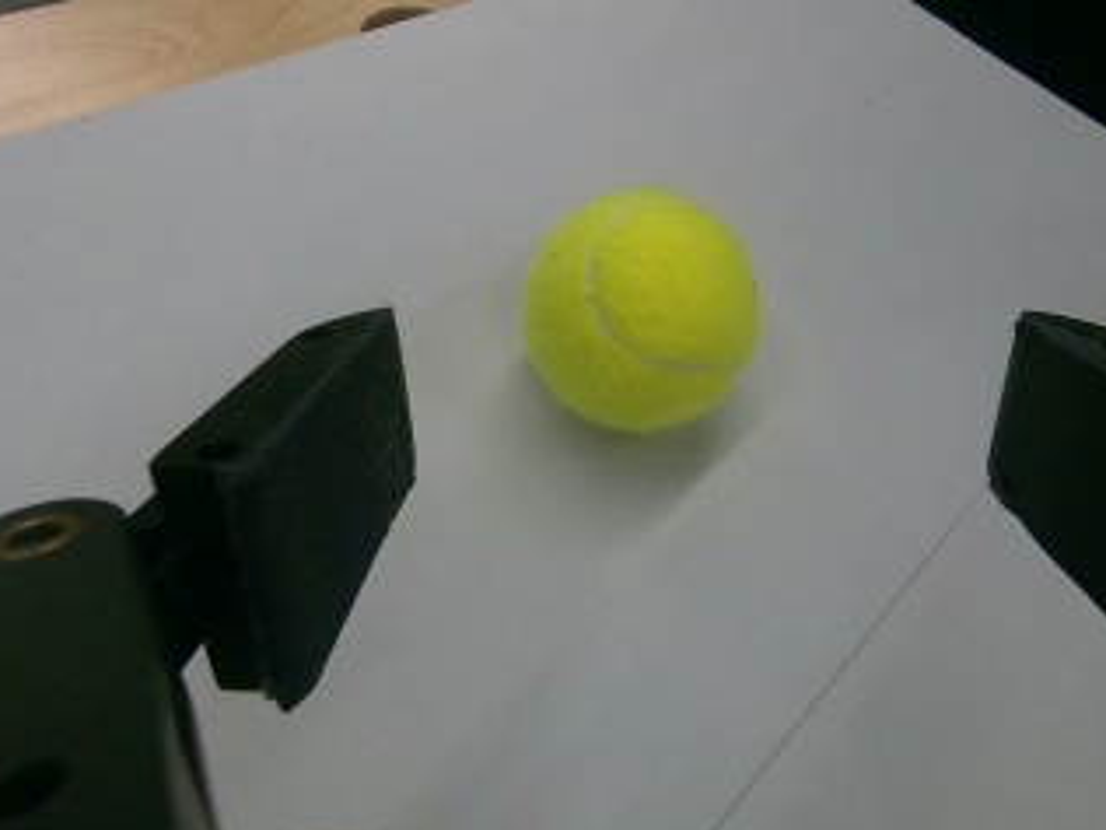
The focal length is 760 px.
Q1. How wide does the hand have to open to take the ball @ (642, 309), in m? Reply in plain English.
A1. Side to side, the width of the ball @ (642, 309) is about 0.063 m.

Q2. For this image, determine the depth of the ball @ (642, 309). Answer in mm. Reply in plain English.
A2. In this image, the depth of the ball @ (642, 309) is roughly 187 mm.

